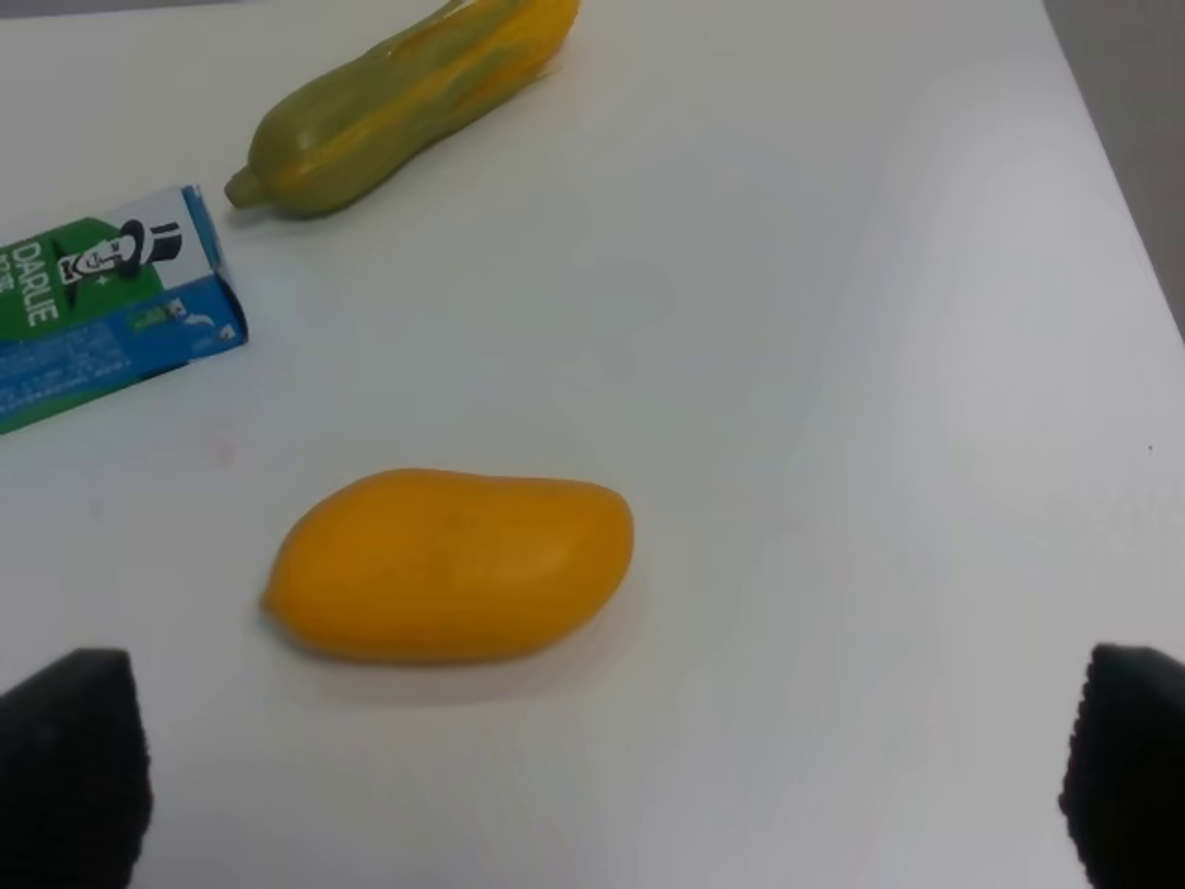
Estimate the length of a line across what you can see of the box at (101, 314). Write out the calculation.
Actual size ≈ 7.1 cm
Endpoints: (69, 222), (127, 386)
Size in pixels = √((127 − 69)² + (386 − 222)²) = 174 px
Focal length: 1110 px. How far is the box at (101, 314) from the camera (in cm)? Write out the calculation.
Distance = focal length × actual size ÷ size in pixels = 1110 × 7.1 ÷ 174 = 45.3 cm
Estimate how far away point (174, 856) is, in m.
0.36
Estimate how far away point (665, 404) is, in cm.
44.9
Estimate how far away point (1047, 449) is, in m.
0.43
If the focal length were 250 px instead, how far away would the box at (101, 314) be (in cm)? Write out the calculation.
Distance = focal length × actual size ÷ size in pixels = 250 × 7.1 ÷ 174 = 10.2 cm
